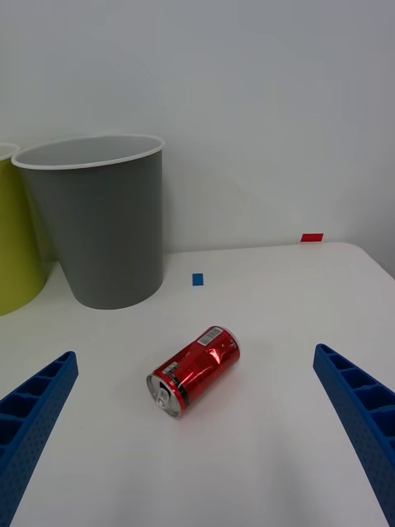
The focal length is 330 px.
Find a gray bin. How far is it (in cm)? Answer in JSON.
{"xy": [103, 215], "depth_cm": 41.2}
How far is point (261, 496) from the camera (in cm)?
27.6
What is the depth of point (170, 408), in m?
0.337
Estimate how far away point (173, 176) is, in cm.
58.1
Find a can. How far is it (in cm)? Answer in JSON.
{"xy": [180, 381], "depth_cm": 32.5}
